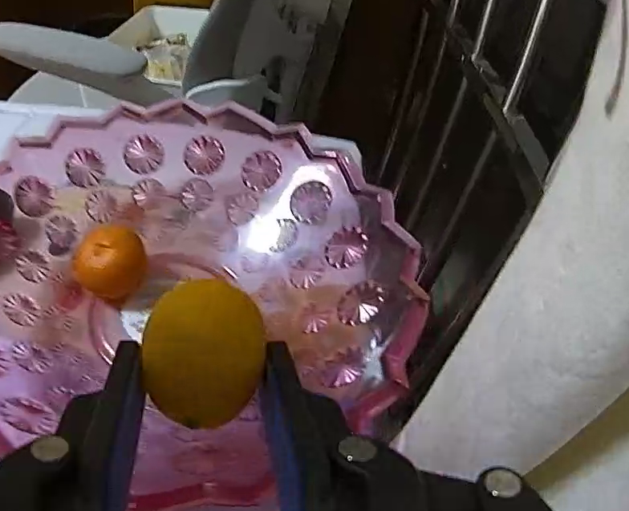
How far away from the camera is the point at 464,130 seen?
551mm

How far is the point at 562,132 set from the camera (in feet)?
1.19

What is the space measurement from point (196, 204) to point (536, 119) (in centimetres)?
31.5

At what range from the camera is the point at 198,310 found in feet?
0.35

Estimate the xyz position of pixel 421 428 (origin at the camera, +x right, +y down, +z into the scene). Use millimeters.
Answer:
(49, 74, 200)

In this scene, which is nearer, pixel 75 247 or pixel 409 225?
pixel 75 247

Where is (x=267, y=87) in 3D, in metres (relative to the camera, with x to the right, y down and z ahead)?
(-0.062, -0.241, 0.675)

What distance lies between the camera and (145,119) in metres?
0.33

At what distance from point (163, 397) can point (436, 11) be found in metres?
0.71

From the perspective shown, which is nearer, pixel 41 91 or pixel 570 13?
pixel 570 13

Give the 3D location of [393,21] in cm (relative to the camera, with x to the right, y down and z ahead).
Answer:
(16.4, -42.4, 83.1)

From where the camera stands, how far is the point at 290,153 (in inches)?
13.17

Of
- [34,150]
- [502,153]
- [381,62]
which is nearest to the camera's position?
[34,150]

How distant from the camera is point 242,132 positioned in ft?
1.11

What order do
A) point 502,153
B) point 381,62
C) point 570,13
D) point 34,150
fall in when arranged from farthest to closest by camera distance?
point 381,62, point 502,153, point 570,13, point 34,150

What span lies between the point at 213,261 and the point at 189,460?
164mm

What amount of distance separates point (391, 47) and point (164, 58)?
0.42 m

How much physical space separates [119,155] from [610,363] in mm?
319

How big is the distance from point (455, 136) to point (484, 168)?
108 millimetres

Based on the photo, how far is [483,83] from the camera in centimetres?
48.7

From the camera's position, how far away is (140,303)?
0.955 feet

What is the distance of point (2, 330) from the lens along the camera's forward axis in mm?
223

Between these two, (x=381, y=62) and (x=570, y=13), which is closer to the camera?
(x=570, y=13)
